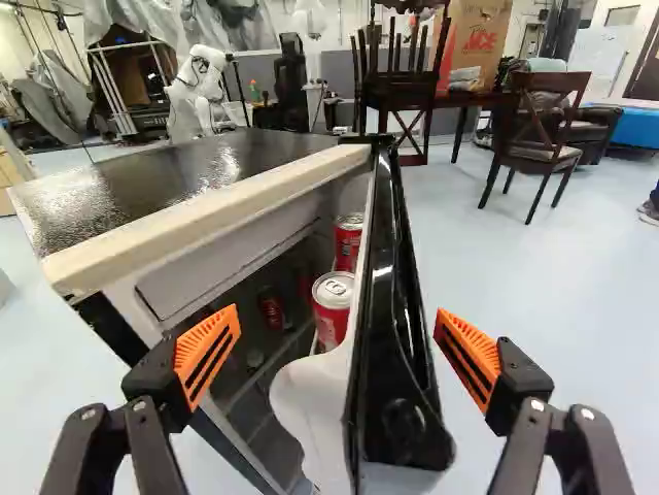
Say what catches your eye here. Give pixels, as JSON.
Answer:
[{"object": "matching can", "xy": [349, 243]}, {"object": "red drink can", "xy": [332, 315]}, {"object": "black fridge door", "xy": [396, 299]}]

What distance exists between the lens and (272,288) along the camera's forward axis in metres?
0.58

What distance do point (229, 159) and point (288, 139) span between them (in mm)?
155

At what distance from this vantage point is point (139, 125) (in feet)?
14.65

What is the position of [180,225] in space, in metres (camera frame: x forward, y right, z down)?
(0.215, -0.141, -0.029)

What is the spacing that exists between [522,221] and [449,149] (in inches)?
83.61

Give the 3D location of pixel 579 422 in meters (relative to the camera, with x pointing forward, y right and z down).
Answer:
(0.093, 0.094, 0.064)

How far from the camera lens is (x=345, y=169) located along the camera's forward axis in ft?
1.30

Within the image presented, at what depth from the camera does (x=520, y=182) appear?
2372 millimetres

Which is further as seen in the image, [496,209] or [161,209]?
[496,209]

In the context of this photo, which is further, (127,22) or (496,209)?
(127,22)

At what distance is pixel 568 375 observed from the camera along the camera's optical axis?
34.25 inches

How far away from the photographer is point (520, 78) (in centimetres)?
143.7

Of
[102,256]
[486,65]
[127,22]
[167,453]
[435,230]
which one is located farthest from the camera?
[127,22]

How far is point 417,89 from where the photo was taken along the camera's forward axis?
5.824 feet

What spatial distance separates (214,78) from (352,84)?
1.70 meters

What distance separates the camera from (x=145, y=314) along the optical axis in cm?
22.2

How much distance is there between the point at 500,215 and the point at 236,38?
12.880ft
